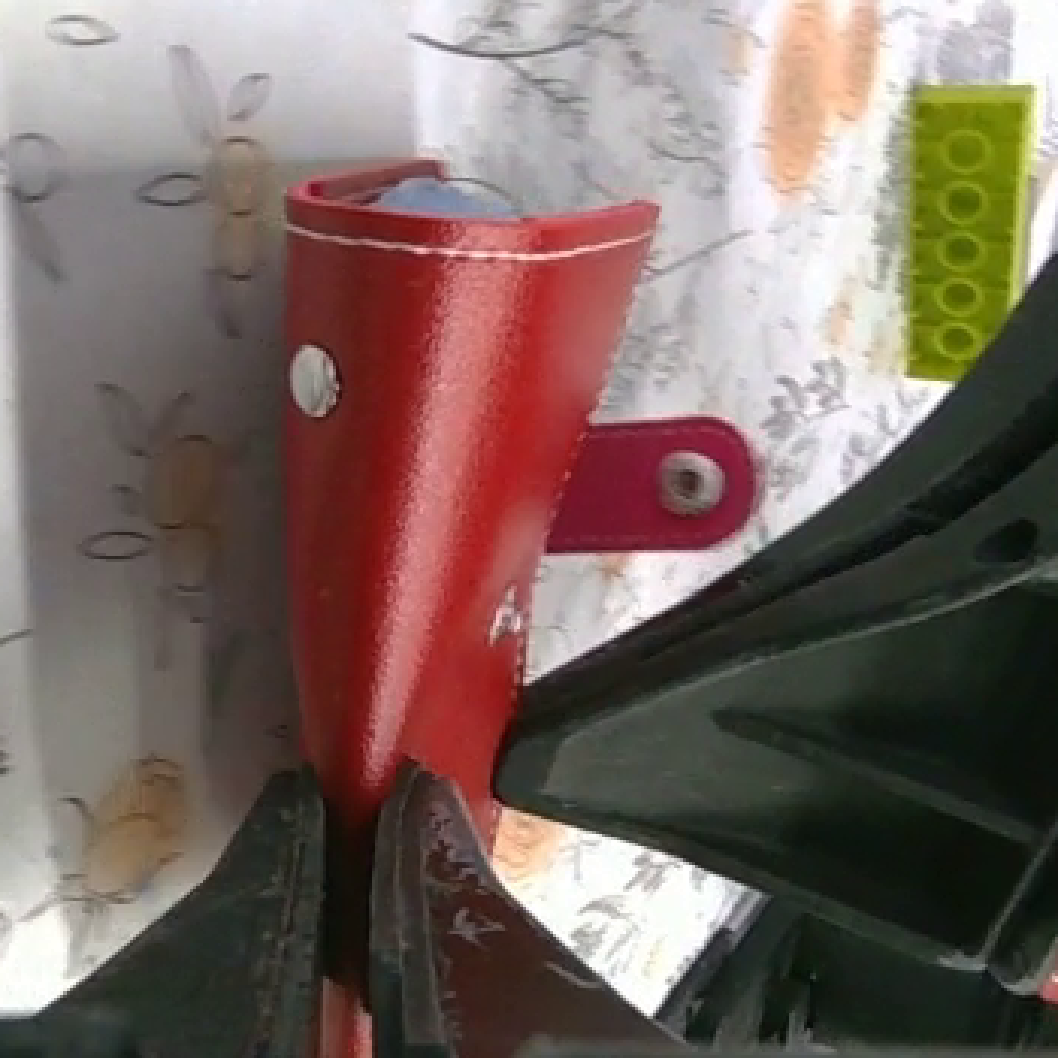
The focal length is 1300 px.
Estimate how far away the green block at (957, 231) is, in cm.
36.7
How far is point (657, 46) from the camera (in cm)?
23.5
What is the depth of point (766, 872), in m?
0.197
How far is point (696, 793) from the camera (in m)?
0.195
